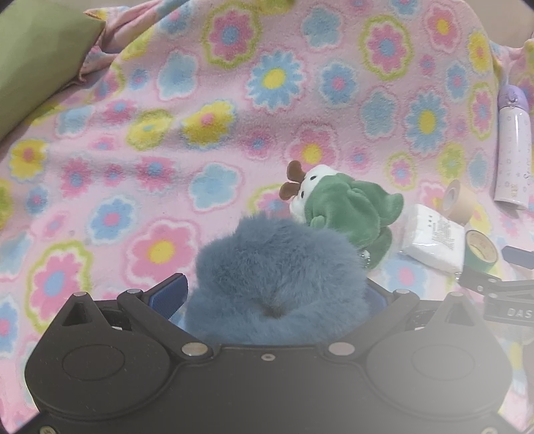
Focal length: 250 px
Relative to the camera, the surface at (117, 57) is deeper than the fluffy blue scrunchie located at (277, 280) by 13.1 cm.
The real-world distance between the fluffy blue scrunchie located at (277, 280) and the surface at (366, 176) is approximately 20.2 cm.
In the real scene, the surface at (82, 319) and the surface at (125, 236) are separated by 11.8 cm, point to point.
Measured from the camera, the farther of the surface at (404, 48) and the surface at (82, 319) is the surface at (404, 48).
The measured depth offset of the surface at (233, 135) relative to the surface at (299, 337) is 16.2 cm.
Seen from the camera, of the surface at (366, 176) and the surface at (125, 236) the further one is the surface at (366, 176).
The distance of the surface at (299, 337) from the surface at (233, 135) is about 21.3 cm.
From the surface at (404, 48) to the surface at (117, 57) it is 35.9 cm.
